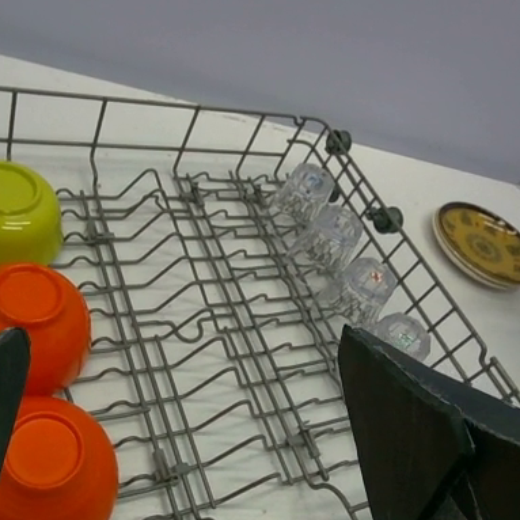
moving the gripper 30 cm forward: do the fingertips end up short of the dish rack at (209, 384)?
(A) No
(B) Yes
A
Horizontally in the frame, is the dish rack at (209, 384) to the right or left of the hand?
(A) right
(B) left
A
